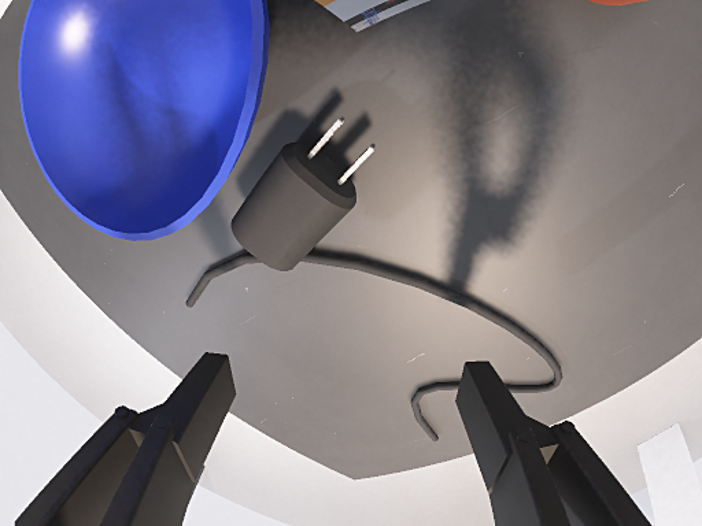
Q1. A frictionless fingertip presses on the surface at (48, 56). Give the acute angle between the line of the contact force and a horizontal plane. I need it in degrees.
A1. 29

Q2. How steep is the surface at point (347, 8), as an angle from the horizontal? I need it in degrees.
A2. 90

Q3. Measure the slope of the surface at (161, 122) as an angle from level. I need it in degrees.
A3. 0

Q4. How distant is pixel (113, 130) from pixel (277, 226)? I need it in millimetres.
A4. 96

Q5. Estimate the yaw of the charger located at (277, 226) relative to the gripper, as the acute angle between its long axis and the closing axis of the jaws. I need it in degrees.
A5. 50

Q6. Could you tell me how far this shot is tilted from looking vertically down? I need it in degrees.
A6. 35

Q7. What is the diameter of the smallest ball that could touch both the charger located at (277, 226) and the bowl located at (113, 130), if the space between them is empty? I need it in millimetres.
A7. 12

